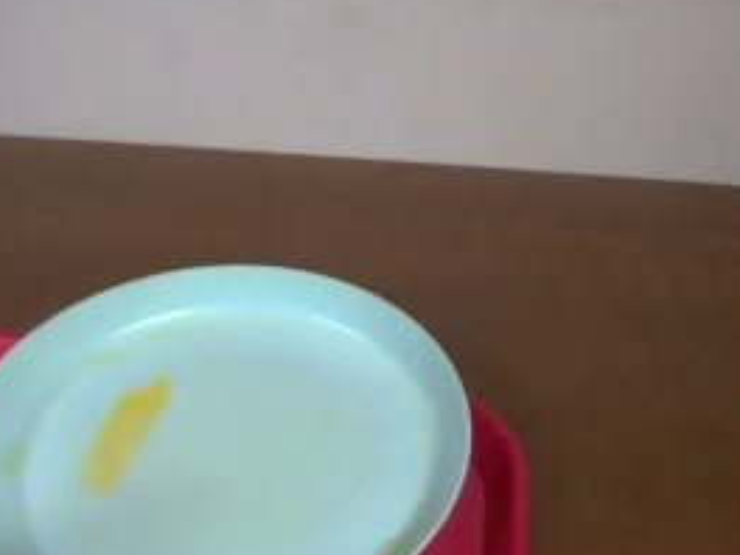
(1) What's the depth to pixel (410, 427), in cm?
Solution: 35.5 cm
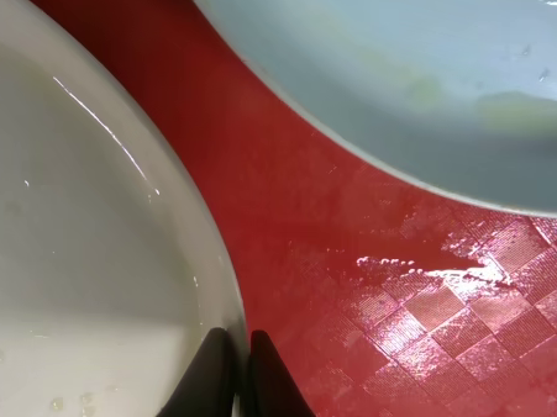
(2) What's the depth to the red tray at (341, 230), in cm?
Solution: 10.3 cm
